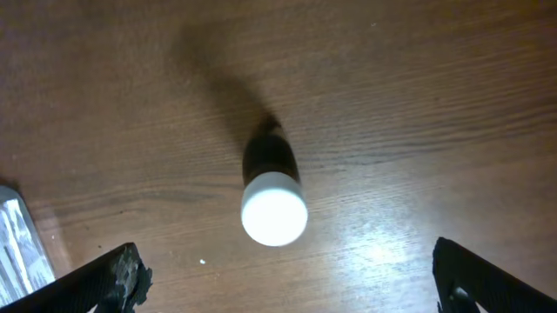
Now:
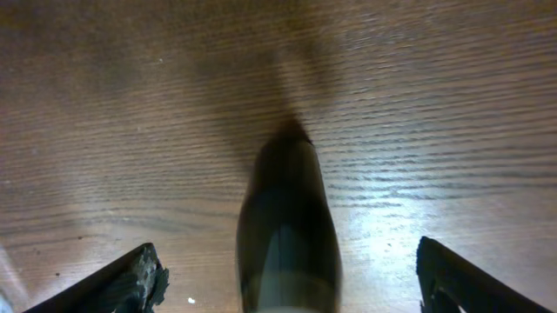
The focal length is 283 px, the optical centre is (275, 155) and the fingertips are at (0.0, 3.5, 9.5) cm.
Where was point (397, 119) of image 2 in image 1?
[335, 111]
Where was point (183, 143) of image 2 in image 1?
[199, 135]
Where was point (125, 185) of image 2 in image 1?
[158, 167]
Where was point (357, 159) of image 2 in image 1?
[314, 139]
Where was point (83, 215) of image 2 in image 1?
[125, 193]
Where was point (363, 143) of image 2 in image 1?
[316, 127]
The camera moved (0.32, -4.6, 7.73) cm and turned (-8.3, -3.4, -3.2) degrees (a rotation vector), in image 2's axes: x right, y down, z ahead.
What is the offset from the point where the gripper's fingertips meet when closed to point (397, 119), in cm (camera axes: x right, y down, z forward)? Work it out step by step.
Same point in image 1: (335, 111)
Lens distortion: small
Without the rotation = (335, 111) rotated by (8.3, 3.4, 3.2) degrees = (359, 71)
Shift in y = 71 − 119 = -48 px
Pixels from centre = 71 − 155 = -84 px
Depth = (focal length × move down − pixels from centre × move ahead) / shift = (283 × (-4.6) − (-84) × 7.73) / (-48) = (-1301.8 − (-649.32)) / (-48) = -652.48 / (-48) = 13.6 cm
Right of the camera = (x − centre x) × depth / focal length = (397 − 275) × 13.6 / 283 = 5.9 cm
Down from the camera = (y − centre y) × depth / focal length = (119 − 155) × 13.6 / 283 = -1.7 cm
Offset = (right, down, depth) − fingertips = (5.9, -1.7, 13.6) − (0.0, 3.5, 9.5) = (5.9, -5.2, 4.1) cm
Between the fingers? no
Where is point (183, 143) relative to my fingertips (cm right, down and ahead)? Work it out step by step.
Same point in image 1: (199, 135)
Lens distortion: small
Without the rotation = (199, 135) rotated by (8.3, 3.4, 3.2) degrees = (218, 90)
Shift in y = 90 − 143 = -53 px
Pixels from centre = 90 − 155 = -65 px
Depth = (focal length × move down − pixels from centre × move ahead) / shift = (283 × (-4.6) − (-65) × 7.73) / (-53) = (-1301.8 − (-502.45)) / (-53) = -799.35 / (-53) = 15.1 cm
Right of the camera = (x − centre x) × depth / focal length = (183 − 275) × 15.1 / 283 = -4.9 cm
Down from the camera = (y − centre y) × depth / focal length = (143 − 155) × 15.1 / 283 = -0.6 cm
Offset = (right, down, depth) − fingertips = (-4.9, -0.6, 15.1) − (0.0, 3.5, 9.5) = (-4.9, -4.1, 5.6) cm
Between the fingers? no
